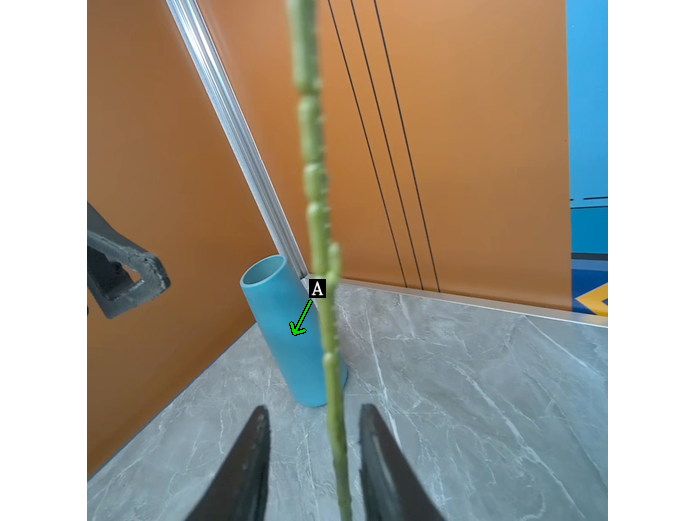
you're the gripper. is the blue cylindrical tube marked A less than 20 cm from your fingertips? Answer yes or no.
no
